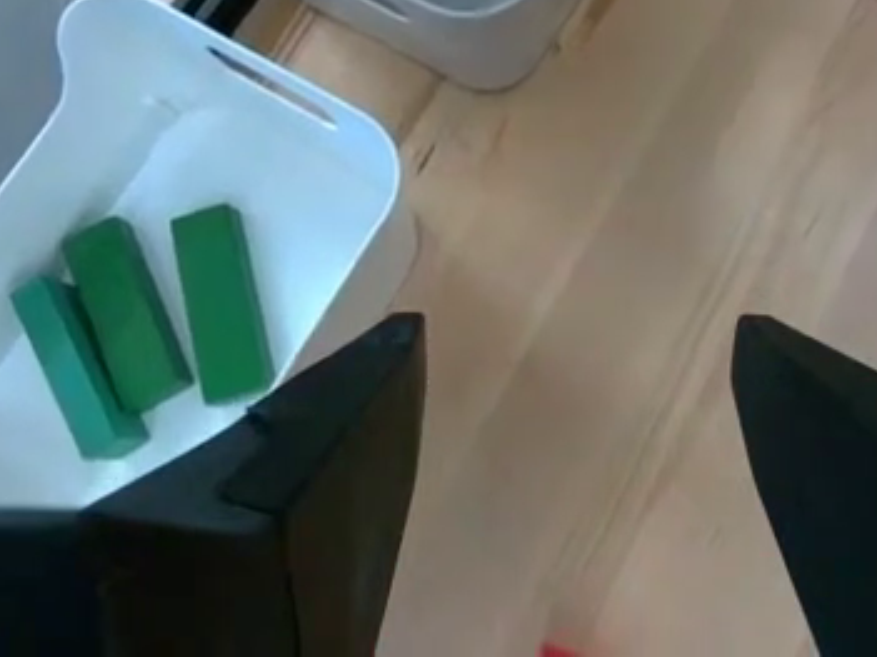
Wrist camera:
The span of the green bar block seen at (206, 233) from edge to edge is 2.7 centimeters.
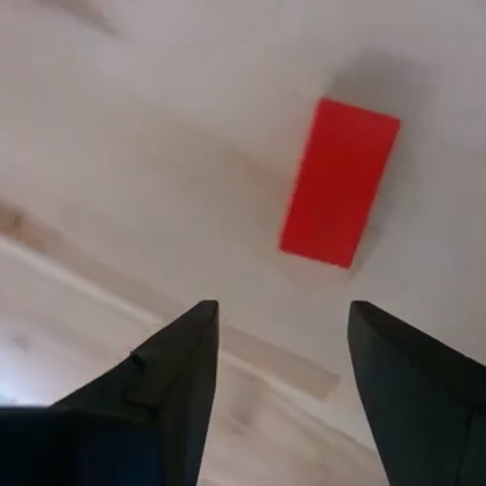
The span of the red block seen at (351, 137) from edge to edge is 2.9 centimeters.
